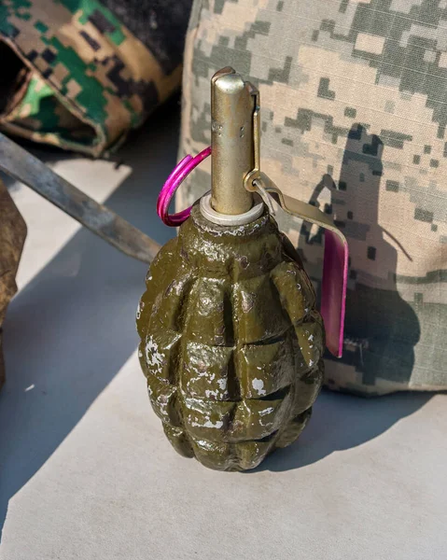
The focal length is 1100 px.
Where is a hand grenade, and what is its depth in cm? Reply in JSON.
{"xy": [235, 306], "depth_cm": 32.2}
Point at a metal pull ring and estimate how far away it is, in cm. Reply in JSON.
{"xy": [174, 187], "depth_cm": 33.1}
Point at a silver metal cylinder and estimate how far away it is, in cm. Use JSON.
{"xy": [231, 142], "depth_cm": 30.7}
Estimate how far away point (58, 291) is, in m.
0.456
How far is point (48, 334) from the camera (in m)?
0.432
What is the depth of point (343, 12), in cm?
34.7
